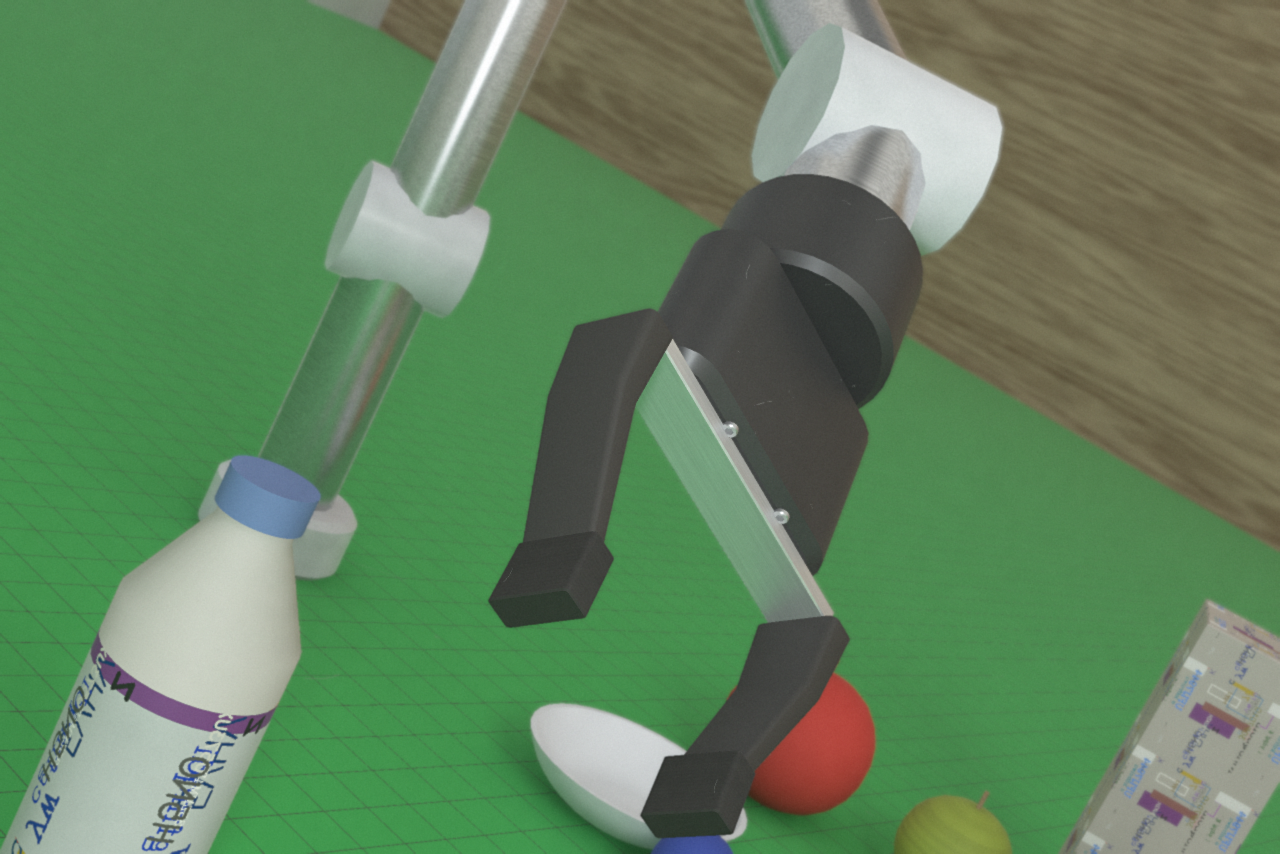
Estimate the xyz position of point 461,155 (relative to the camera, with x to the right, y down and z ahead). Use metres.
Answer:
(-0.090, -0.137, 0.959)

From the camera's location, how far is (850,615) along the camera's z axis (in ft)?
4.830

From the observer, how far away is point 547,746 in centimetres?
91.5

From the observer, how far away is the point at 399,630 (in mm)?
1001

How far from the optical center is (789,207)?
0.592 m

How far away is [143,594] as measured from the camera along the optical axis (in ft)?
1.907

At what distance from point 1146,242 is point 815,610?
300.5cm

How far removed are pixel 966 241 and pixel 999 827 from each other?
2743mm

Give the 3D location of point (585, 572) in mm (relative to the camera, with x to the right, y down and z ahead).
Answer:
(-13, 36, 465)

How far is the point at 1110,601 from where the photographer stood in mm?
2049

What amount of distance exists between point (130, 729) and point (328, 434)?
0.418 metres

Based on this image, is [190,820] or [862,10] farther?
[862,10]

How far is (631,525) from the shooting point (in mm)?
1417

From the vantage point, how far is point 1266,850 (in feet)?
4.593

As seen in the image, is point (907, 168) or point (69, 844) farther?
point (907, 168)

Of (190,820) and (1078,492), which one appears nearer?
(190,820)

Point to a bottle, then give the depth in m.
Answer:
(177, 682), 0.575 m

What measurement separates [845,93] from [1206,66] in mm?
2958
